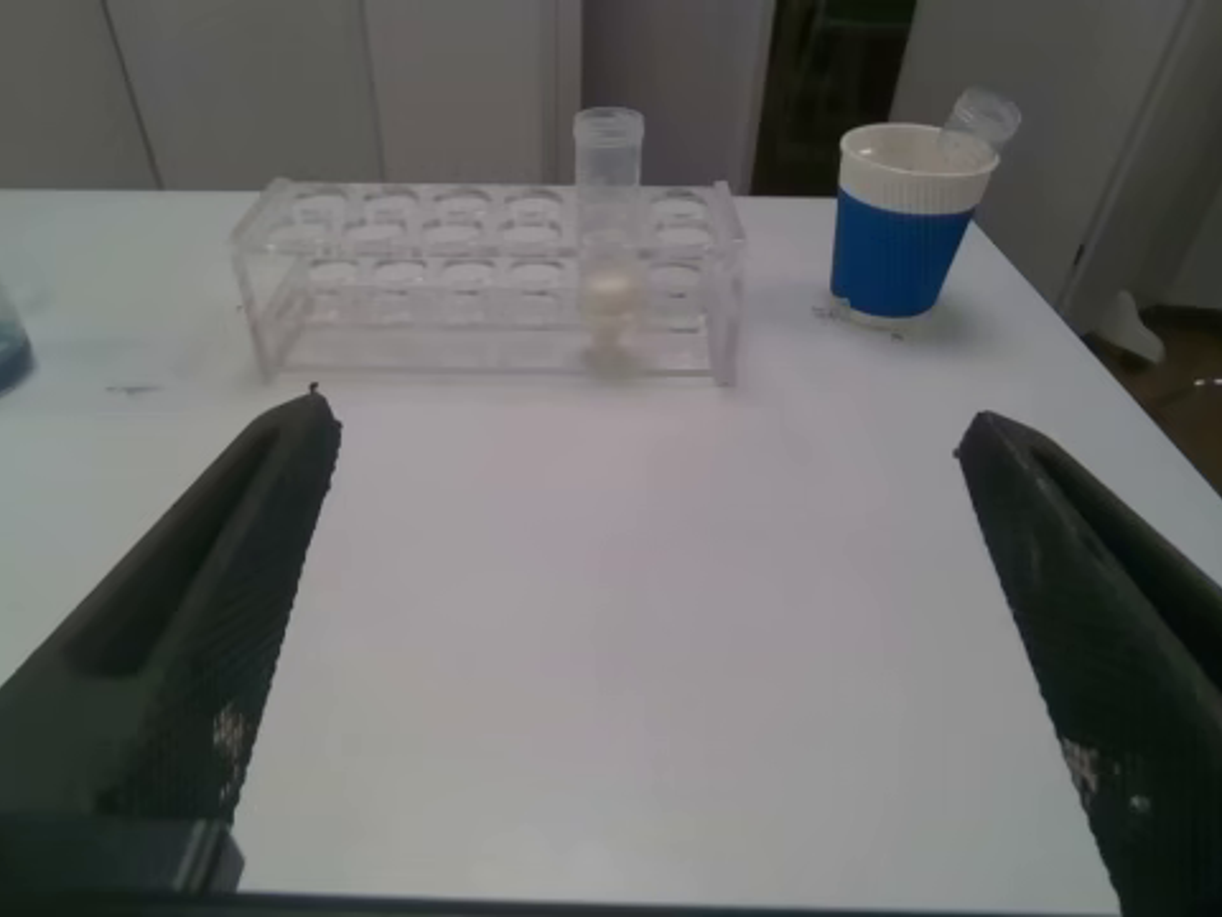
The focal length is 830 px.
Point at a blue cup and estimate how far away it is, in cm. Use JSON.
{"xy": [910, 182], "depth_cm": 39.8}
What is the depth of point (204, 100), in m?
1.320
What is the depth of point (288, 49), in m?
1.261
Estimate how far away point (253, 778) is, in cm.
25.1
